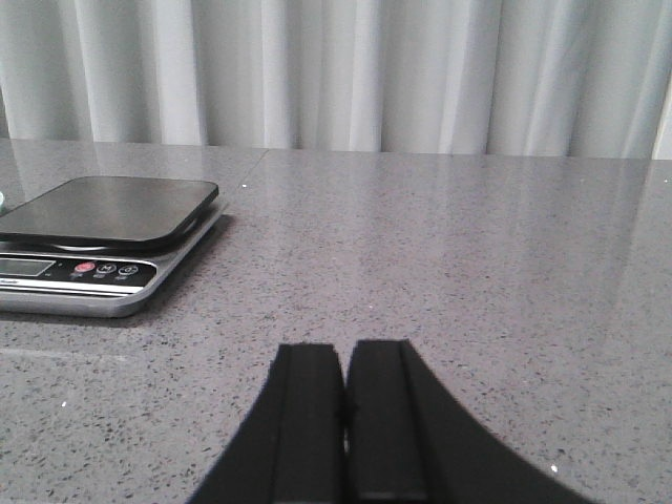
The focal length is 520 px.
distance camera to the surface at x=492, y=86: 29.4 in.
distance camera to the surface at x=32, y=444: 9.0 in.
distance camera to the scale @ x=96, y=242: 13.9 in.
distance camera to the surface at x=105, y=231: 14.2 in.
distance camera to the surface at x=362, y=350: 4.1 in.
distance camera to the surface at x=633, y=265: 16.4 in.
